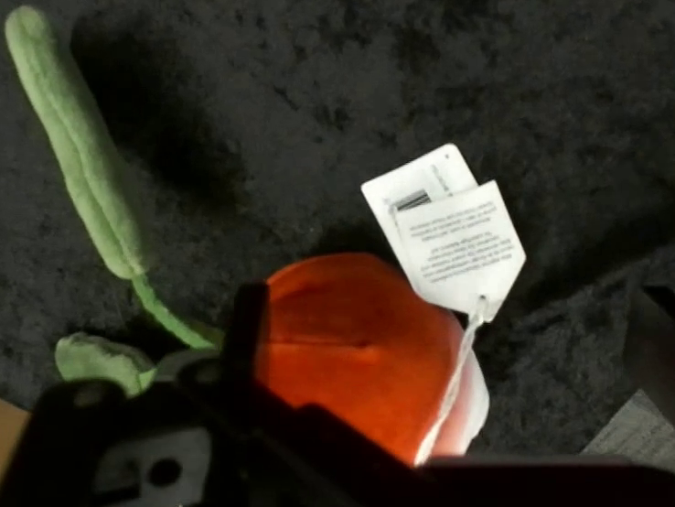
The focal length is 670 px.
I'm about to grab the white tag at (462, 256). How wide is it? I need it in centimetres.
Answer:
3cm.
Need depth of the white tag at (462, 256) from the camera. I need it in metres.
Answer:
0.20m.
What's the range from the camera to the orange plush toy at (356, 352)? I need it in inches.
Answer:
7in.
